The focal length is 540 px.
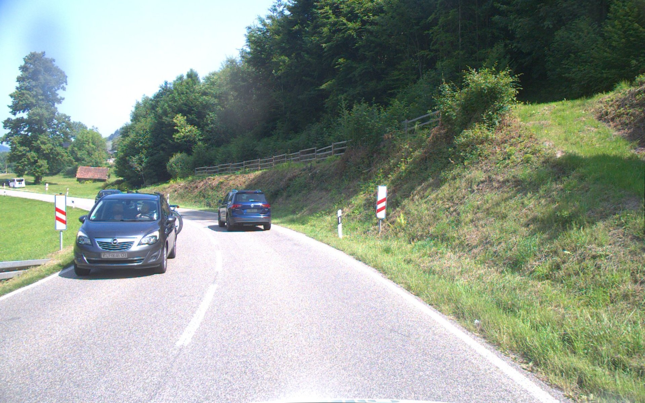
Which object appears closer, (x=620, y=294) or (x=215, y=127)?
(x=620, y=294)

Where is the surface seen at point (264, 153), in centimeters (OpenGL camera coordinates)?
(-639, 429, -5463)

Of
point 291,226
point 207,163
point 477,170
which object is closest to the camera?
point 477,170

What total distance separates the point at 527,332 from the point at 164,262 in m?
8.05

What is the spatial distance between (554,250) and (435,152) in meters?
11.5

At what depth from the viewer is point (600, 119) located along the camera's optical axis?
611 inches

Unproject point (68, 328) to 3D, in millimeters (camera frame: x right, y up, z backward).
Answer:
(-3111, -1495, -6515)

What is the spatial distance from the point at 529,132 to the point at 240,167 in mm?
38282

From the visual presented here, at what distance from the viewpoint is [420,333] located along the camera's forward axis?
6252 millimetres

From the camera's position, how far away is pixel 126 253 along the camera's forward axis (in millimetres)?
10916

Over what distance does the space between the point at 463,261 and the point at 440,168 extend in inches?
346

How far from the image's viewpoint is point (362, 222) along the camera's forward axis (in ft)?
65.5

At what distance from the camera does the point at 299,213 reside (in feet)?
96.9

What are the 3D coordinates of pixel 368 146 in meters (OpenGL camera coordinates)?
(2.02, 2.50, -27.33)

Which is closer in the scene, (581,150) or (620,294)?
(620,294)

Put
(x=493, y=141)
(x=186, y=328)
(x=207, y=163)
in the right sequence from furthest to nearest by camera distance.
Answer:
(x=207, y=163) → (x=493, y=141) → (x=186, y=328)

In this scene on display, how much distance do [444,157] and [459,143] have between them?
168cm

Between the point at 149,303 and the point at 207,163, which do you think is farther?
the point at 207,163

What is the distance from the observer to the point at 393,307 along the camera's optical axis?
7.67m

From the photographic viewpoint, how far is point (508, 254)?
28.1 ft

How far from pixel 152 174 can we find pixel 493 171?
6817 cm

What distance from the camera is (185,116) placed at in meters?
71.0

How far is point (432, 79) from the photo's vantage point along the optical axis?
33176 mm
